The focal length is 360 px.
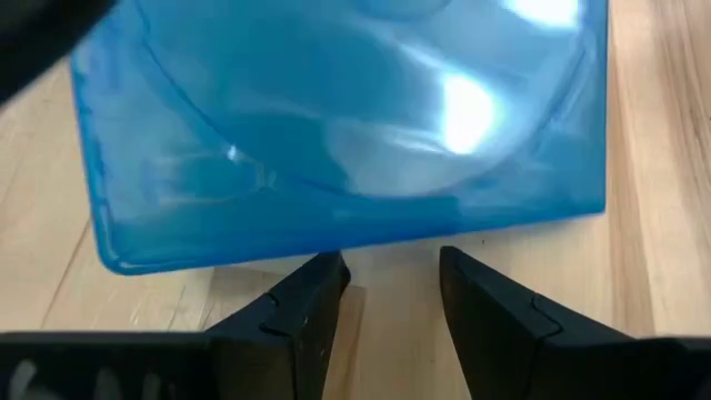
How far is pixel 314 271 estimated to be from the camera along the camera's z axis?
8.7 cm

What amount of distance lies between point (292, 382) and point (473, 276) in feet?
0.151

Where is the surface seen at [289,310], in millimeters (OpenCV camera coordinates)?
(-13, 20, 68)

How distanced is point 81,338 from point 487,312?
0.067 meters

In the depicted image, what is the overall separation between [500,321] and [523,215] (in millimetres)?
49

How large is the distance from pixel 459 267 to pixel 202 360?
68mm

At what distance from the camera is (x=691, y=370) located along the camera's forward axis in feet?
0.114

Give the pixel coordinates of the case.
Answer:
(346, 123)

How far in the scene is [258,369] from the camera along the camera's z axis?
46 millimetres

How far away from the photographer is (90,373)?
0.116 ft

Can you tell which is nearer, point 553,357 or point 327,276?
point 553,357

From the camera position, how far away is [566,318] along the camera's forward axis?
0.063m

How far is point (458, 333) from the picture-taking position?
9.0 centimetres

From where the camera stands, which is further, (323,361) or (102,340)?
(323,361)

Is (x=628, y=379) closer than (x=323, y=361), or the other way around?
(x=628, y=379)

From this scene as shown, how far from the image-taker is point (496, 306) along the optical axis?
0.070 metres

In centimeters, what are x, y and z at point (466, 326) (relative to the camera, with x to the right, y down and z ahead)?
(2.5, 2.9, 8.5)

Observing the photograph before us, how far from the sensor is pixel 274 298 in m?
0.073
